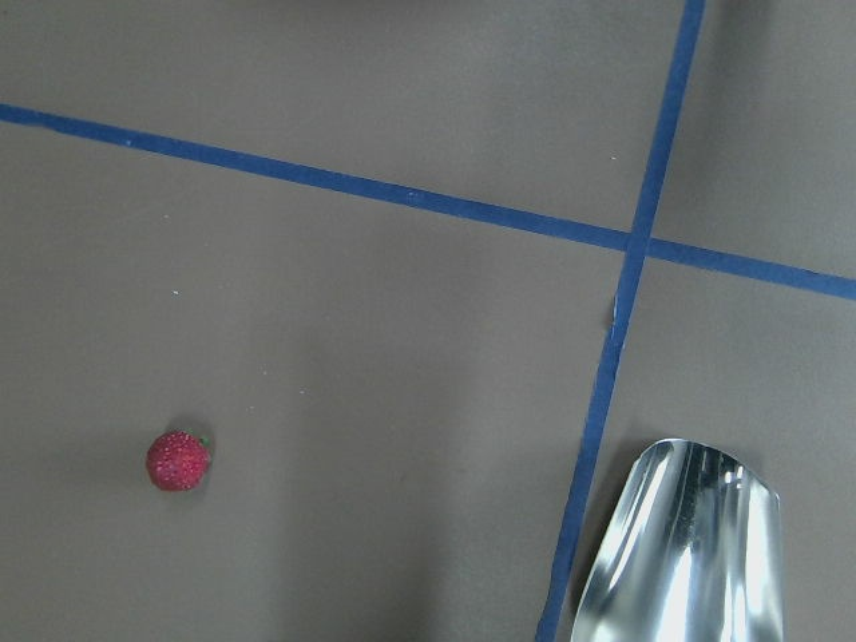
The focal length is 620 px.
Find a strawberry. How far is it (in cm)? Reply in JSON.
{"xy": [179, 458], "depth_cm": 32.2}
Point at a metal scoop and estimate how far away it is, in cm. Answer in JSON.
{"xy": [688, 565], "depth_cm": 31.1}
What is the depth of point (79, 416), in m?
0.353
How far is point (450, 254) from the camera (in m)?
0.334
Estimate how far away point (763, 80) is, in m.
0.319
